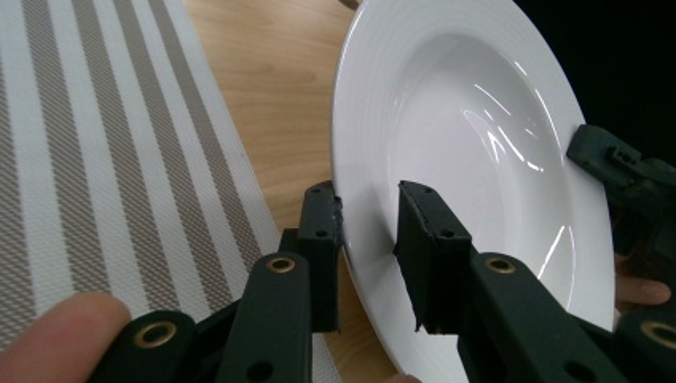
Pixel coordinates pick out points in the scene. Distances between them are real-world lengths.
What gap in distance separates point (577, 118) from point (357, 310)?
182 millimetres

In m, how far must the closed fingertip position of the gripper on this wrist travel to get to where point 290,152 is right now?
0.131

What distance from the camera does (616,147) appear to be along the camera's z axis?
8.05 inches

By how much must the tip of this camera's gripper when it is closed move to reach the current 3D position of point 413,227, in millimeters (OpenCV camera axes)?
(9, 3, -25)

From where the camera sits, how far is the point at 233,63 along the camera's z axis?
25.1 centimetres

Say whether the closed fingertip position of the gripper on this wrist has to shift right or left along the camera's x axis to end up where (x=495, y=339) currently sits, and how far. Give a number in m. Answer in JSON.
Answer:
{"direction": "right", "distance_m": 0.016}

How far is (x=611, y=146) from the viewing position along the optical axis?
0.207 m

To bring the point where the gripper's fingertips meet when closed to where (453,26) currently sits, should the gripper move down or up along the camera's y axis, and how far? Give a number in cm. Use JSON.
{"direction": "up", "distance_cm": 9.0}

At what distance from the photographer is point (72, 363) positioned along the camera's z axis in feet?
0.164

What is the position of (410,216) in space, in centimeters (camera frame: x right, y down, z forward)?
(1.9, 0.7, 9.1)

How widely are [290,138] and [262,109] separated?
0.028 meters

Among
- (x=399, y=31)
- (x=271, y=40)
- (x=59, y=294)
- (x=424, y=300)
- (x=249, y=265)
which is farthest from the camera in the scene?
(x=271, y=40)

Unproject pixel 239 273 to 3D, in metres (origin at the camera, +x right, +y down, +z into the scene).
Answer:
(-0.047, 0.040, 0.167)

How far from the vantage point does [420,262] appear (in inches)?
3.25

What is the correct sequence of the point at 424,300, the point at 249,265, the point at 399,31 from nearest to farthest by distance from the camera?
1. the point at 424,300
2. the point at 399,31
3. the point at 249,265

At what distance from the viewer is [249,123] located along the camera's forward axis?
22.6 cm

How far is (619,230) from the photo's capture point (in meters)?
0.234

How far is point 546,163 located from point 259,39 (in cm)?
23.4

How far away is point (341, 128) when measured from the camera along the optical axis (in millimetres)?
106

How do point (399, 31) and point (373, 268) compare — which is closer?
point (373, 268)

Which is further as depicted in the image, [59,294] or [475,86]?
[475,86]

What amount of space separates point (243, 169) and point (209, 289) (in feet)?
0.242

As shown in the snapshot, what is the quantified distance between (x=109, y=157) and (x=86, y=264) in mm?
54

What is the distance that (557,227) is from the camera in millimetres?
203

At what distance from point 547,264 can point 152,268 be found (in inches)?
8.22

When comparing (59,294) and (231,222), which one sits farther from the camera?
(231,222)

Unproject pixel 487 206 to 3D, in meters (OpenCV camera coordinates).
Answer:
(0.086, 0.009, 0.196)
